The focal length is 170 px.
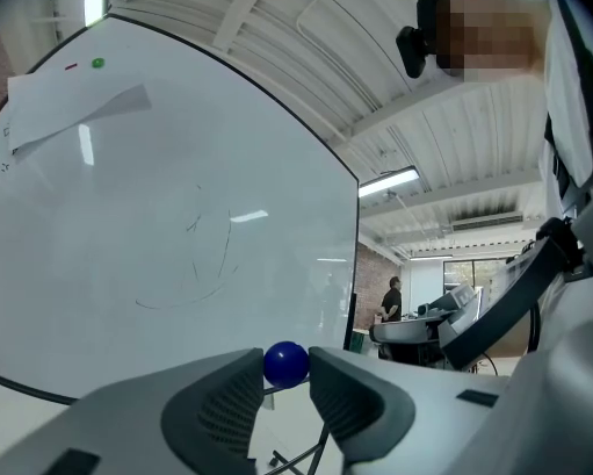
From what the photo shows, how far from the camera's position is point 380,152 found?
229.2 cm

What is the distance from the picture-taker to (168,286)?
0.28 m

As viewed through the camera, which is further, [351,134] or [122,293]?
[351,134]

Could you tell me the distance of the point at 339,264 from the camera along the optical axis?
707 mm

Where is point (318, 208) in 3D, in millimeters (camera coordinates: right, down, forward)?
(82, -108, 650)

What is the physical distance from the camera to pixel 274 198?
50.3 centimetres

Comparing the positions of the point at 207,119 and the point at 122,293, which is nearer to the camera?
the point at 122,293

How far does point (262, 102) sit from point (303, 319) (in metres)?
0.74

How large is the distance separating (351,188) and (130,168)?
86.4 cm

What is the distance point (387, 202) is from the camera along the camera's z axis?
3598 millimetres

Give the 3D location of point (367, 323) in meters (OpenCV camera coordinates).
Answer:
(2.152, 2.517, 4.683)

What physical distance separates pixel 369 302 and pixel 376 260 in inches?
53.54

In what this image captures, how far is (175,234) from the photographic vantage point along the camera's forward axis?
305 millimetres

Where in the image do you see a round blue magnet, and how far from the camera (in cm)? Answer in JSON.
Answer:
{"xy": [287, 362], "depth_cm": 9.1}

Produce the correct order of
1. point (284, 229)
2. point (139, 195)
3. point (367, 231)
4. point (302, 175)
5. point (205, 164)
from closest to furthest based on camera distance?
point (139, 195)
point (205, 164)
point (284, 229)
point (302, 175)
point (367, 231)

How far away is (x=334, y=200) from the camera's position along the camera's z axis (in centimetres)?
74.3

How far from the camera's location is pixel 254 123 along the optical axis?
1.598 feet

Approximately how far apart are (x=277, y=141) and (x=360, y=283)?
4.70m
